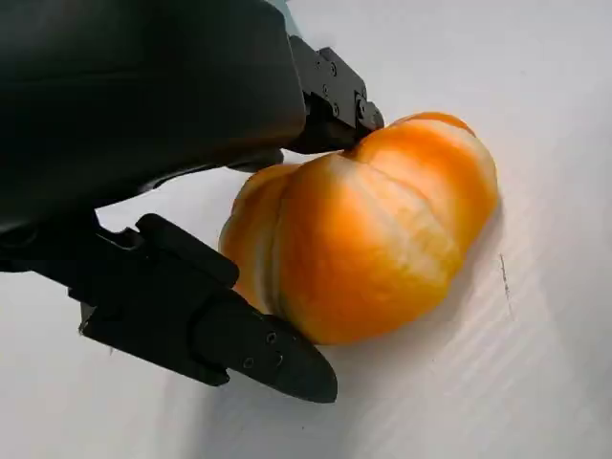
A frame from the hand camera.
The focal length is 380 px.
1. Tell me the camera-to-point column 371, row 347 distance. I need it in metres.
0.132 meters.
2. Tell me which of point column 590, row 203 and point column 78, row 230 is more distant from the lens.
Point column 590, row 203.
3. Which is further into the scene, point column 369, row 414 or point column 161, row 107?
Point column 369, row 414.
